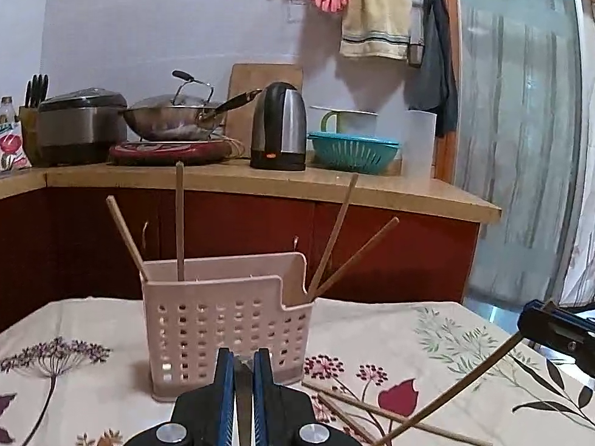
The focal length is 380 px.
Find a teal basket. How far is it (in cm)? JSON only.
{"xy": [340, 151], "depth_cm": 99.7}
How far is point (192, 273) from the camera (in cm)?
40.6
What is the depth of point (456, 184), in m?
1.385
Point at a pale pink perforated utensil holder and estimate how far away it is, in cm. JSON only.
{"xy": [245, 302], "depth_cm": 37.0}
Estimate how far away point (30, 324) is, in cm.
56.6
